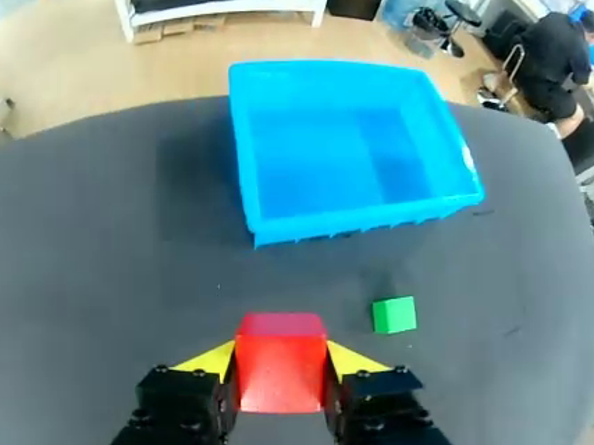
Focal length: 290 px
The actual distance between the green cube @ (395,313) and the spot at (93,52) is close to 195.6 cm.
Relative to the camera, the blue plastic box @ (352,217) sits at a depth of 21.3 cm.
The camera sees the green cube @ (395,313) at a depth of 23.6 cm.
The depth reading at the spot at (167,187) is 27.0 cm.
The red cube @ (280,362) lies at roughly 9.8 cm from the camera.
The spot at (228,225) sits 26.7 cm from the camera.
